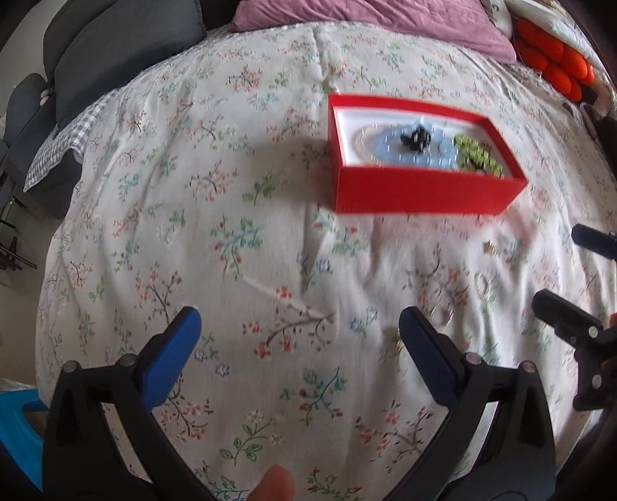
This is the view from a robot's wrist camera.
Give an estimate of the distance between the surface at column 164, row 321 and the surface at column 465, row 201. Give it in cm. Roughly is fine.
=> 26 centimeters
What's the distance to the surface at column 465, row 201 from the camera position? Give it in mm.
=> 161 millimeters
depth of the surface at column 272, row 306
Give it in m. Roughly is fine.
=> 0.16 meters
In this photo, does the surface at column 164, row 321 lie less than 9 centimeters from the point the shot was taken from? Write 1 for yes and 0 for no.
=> 0
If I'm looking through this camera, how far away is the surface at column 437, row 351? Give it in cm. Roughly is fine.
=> 7 centimeters
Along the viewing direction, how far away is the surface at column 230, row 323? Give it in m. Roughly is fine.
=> 0.15 meters
